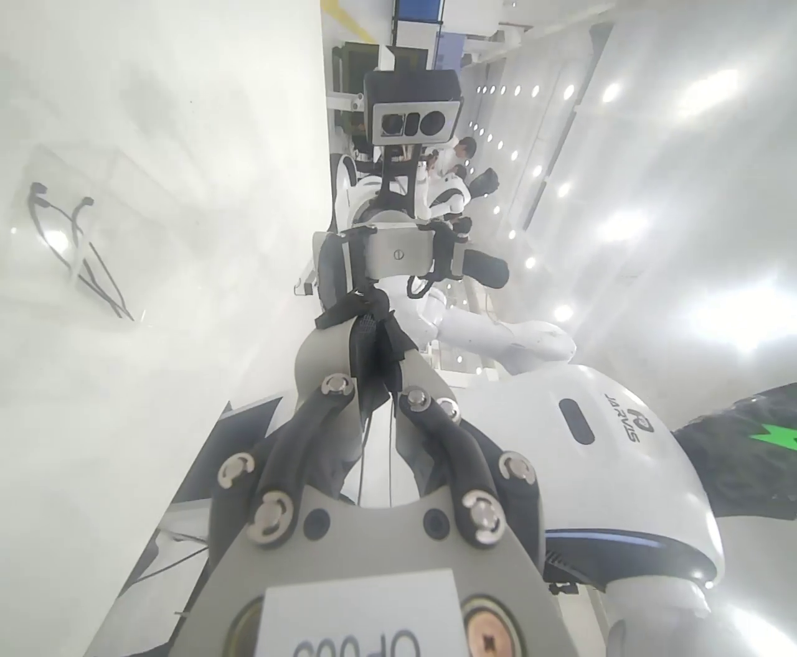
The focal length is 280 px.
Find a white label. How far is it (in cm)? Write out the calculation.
Location: (411, 615)
Opposite edges: (262, 613), (461, 613)
Size in the image = 461 - 262 = 199 px
Physical size ≈ 3.3 cm
Distance = focal length * physical size / size in the image = 280 * 3.3 / 199 = 4.6 cm
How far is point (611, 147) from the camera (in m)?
4.00
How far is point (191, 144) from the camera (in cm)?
25.8
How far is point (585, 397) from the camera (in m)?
0.41
